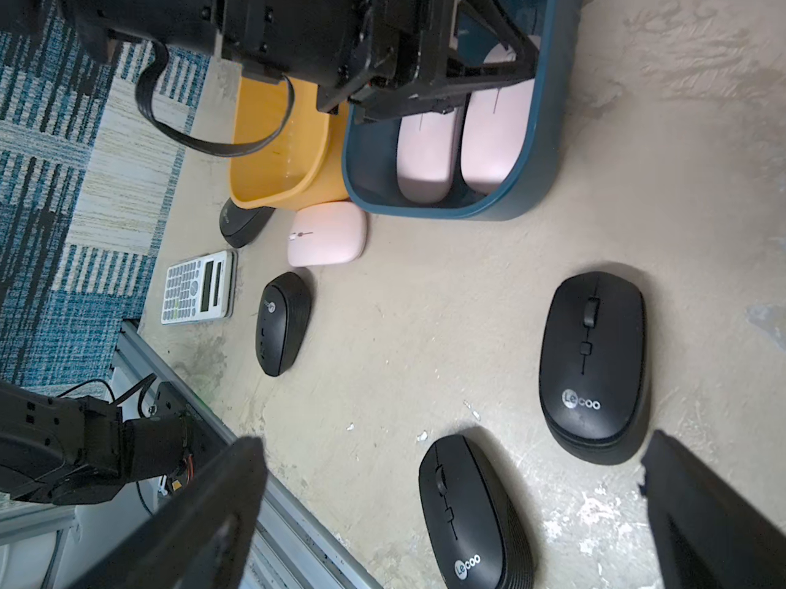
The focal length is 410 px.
[request] Counting pixel columns from the left edge, does the white logo at (571,399) sit in a lower-numbered column than the black oval mouse at (285,305)?
[reply] no
[request] Would the test x > width / 2 evaluate to true for the white logo at (571,399)?
[reply] yes
[request] If a point cloud filter discards everything nearer than a cutoff distance, which of the black oval mouse at (285,305) or the white logo at (571,399) could survive while the other is cut?
[reply] the black oval mouse
